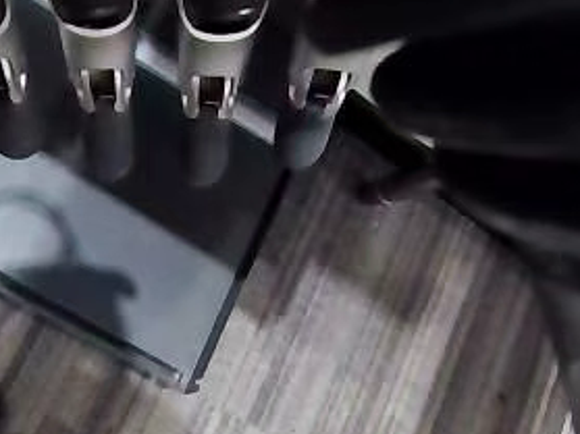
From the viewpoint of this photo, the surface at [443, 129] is 8 cm away.
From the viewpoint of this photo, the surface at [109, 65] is 14 cm away.
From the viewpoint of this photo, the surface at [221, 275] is 52 cm away.
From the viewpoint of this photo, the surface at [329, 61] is 13 cm away.
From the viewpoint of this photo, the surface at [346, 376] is 72 cm away.
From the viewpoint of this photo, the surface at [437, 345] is 80 cm away.
